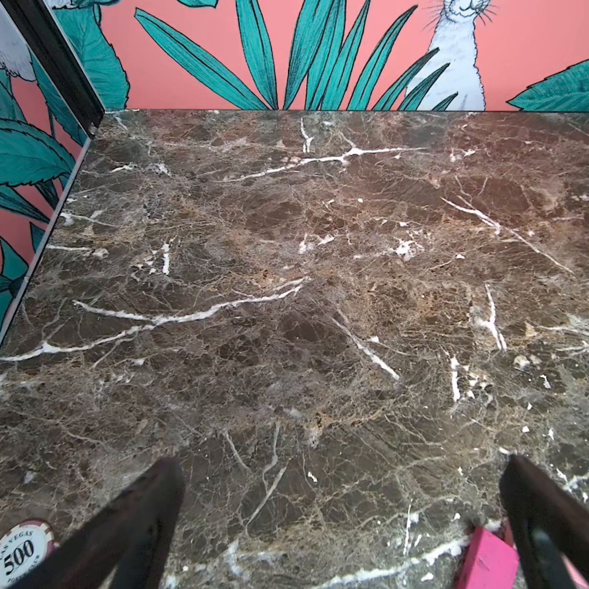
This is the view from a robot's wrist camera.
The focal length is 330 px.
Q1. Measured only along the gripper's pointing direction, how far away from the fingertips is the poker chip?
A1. 2.7 inches or so.

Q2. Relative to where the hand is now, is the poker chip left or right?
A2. The answer is left.

